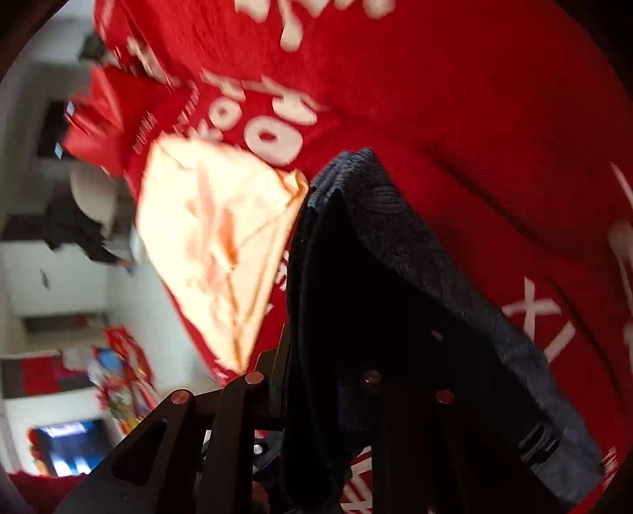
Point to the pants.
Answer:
(396,316)

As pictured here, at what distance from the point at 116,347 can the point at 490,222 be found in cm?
333.1

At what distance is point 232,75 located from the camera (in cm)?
29.7

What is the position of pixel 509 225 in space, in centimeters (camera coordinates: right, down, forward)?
(19.8, -4.3, 18.0)

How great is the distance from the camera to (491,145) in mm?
125

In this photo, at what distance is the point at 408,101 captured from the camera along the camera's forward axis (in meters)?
0.151

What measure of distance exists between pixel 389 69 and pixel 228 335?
37.1 centimetres

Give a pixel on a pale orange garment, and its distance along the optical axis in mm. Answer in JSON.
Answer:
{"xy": [221, 233], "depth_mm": 335}

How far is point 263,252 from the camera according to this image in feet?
0.993

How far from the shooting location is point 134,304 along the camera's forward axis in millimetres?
2166

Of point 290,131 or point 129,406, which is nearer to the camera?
point 290,131

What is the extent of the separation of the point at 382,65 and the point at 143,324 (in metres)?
2.705

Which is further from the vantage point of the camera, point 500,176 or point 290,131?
point 290,131

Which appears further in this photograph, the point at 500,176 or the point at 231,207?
the point at 231,207

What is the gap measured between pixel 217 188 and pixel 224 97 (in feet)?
0.821

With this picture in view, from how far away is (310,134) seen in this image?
0.289m

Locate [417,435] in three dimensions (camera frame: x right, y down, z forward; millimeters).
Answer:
(29, 46, 51)

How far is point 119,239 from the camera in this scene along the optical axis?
5.794 feet

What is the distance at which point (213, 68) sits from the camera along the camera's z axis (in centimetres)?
29.6
